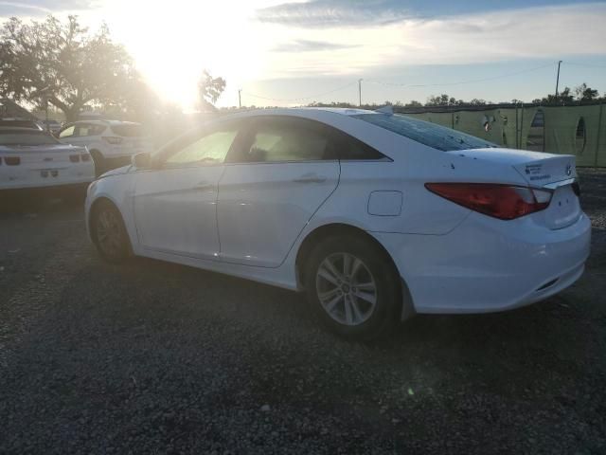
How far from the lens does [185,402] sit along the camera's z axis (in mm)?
2852

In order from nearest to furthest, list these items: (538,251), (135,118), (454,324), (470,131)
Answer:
(538,251)
(454,324)
(470,131)
(135,118)

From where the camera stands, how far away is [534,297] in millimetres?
2975

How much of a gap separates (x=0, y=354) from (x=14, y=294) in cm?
135

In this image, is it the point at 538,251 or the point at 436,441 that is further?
the point at 538,251

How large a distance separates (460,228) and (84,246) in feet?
16.3

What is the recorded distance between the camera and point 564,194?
129 inches

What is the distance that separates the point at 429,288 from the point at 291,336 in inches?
42.9

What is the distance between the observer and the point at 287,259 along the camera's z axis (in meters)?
3.74

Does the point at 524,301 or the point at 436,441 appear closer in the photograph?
the point at 436,441

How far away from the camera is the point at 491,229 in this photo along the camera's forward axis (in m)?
2.87

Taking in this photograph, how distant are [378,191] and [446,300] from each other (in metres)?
0.77

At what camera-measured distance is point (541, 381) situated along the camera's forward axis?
9.68 ft

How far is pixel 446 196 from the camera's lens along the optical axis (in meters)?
2.99

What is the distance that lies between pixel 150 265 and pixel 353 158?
2.94 metres

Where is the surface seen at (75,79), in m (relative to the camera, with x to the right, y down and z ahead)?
(-15.99, -10.40, 36.56)

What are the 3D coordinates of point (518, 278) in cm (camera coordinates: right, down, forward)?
(119, 28, 289)

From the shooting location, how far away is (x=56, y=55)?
36.0 metres

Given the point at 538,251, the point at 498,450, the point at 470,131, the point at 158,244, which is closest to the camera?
the point at 498,450

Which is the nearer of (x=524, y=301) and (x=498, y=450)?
(x=498, y=450)

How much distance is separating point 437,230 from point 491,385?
0.92m

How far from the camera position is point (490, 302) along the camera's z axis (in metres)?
2.96

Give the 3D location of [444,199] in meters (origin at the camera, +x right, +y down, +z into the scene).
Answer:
(0.81, -0.16, 2.99)
